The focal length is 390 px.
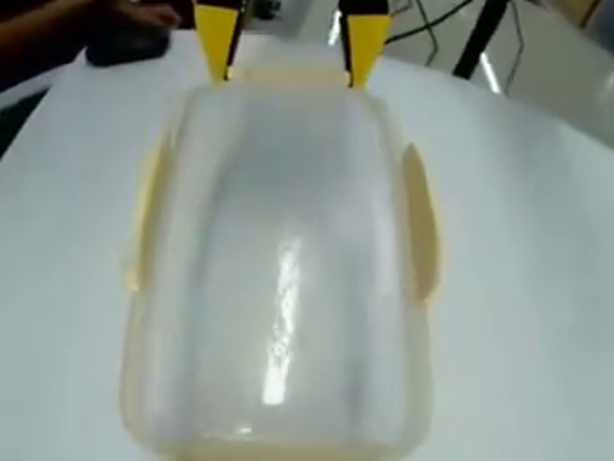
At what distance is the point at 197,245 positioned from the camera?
0.630 ft

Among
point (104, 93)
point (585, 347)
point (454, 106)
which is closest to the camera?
point (585, 347)

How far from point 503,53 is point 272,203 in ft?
7.783

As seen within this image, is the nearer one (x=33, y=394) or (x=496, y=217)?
(x=33, y=394)

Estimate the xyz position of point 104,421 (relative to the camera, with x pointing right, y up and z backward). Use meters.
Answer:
(-0.120, -0.110, -0.185)

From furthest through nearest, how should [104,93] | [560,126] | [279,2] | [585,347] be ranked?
[279,2] > [560,126] > [104,93] > [585,347]

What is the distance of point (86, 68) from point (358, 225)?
1.180 feet

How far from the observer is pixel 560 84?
2.012 meters

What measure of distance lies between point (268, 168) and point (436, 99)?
26.4 cm

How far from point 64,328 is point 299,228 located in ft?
0.544

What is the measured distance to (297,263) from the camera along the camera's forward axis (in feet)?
0.636

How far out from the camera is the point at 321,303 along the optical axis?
0.187 meters

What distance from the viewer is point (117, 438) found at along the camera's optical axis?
0.596 feet

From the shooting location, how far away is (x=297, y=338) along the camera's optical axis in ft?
0.586

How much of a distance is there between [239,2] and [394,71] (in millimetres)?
283

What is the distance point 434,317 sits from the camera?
252 mm

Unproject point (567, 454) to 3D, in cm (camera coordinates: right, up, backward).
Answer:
(20.8, -15.6, -21.0)

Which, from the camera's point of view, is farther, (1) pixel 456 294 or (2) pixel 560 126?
(2) pixel 560 126

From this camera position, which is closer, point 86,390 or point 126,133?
point 86,390

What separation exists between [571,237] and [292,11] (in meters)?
1.913

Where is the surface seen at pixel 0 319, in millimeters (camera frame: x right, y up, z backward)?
(-215, -53, -205)

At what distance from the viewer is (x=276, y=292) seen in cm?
18.7

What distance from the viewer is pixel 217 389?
0.533 ft
